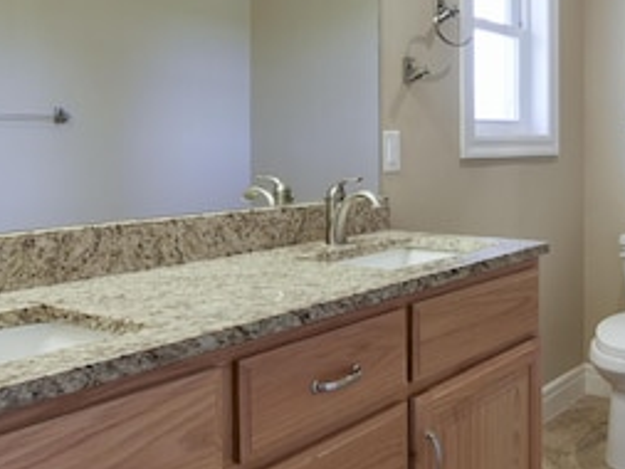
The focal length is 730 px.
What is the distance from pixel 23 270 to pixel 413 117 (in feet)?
3.77

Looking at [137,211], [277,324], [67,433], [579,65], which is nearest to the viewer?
[67,433]

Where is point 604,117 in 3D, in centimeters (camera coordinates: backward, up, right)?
(-291, 50, 124)

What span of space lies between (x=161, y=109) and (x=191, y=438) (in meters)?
0.89

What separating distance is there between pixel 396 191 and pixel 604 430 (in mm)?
1347

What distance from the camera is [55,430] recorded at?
36.7 inches

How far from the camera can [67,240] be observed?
155 cm

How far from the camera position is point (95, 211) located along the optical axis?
1.61 meters

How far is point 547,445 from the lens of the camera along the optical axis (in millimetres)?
2637

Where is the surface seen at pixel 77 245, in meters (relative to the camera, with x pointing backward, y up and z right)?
(-1.56, -0.01, -0.42)

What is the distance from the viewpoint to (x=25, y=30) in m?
1.51

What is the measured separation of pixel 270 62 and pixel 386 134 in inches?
15.8

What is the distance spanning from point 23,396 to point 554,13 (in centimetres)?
246

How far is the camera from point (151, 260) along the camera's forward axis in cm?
167

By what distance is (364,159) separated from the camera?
2.10m

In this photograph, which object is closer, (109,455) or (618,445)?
(109,455)

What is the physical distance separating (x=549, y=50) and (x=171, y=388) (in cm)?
223

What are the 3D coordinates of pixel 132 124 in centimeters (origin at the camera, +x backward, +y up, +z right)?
(-168, 24, -36)

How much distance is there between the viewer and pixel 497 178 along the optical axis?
100 inches

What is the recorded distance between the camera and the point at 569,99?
9.44ft

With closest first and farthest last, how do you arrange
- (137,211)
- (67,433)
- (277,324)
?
(67,433)
(277,324)
(137,211)

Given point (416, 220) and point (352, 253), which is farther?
point (416, 220)

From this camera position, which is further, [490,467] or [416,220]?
[416,220]
